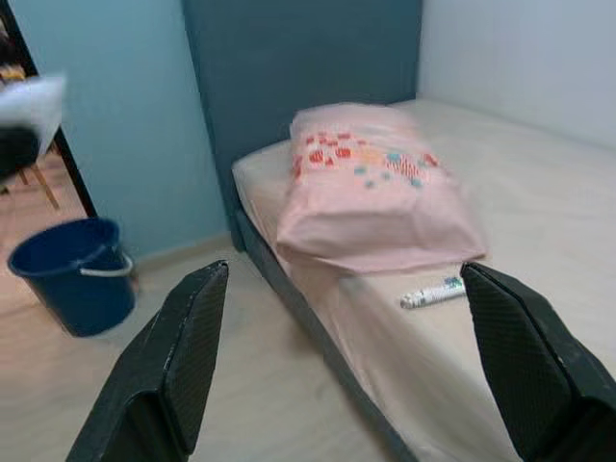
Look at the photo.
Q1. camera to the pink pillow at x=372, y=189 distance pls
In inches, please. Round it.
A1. Approx. 28 in

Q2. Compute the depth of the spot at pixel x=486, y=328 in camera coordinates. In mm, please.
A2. Approx. 99 mm

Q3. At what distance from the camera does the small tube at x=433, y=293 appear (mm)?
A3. Approx. 660 mm

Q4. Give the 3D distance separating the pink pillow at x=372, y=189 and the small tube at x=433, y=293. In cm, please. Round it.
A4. Approx. 21 cm

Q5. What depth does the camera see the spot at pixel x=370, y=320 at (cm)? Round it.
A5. Approx. 70 cm

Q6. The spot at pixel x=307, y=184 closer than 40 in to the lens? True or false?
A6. True

